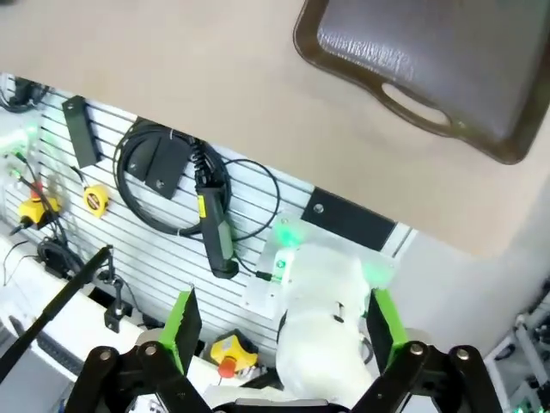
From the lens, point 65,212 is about twenty-five inches away.
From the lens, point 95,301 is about twenty-nine inches away.
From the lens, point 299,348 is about fourteen inches away.
